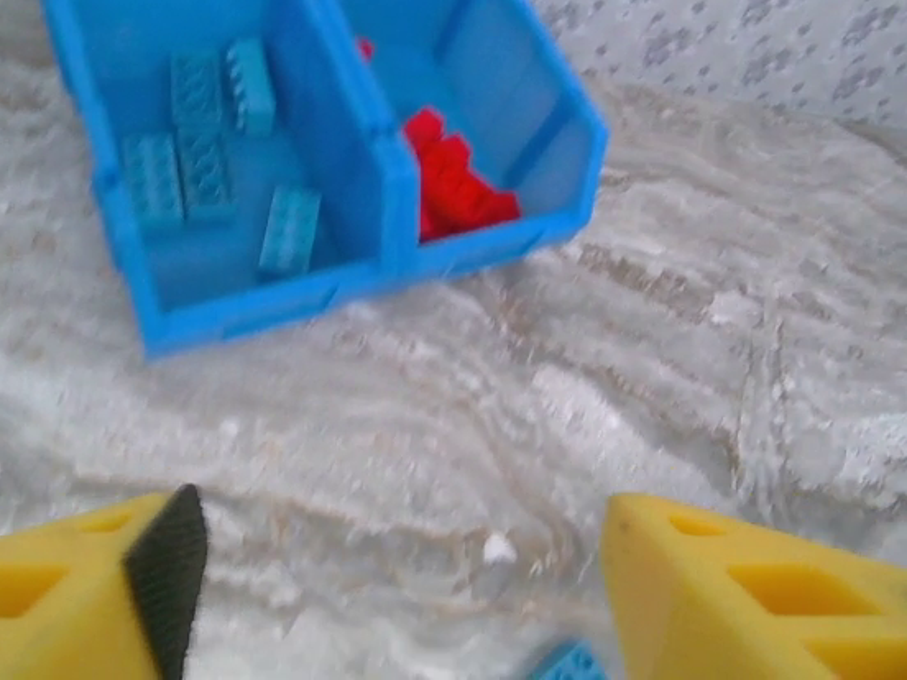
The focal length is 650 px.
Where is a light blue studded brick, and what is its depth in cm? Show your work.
Position in the image: (201, 150)
Edges: (180, 178), (228, 171)
Span in the image = √((228 - 180)² + (178 - 171)²) = 49 px
True span ≈ 3.1 cm
Distance = focal length · true span / span in the image = 650 · 3.1 / 49 = 41.1 cm
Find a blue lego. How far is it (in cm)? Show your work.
Position in the image: (244, 59)
Edges: (243, 40), (259, 134)
Span in the image = √((259 - 243)² + (134 - 40)²) = 95 px
True span ≈ 7.0 cm
Distance = focal length · true span / span in the image = 650 · 7.0 / 95 = 47.9 cm
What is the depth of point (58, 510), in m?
0.343
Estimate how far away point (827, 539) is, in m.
0.458
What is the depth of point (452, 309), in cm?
45.9
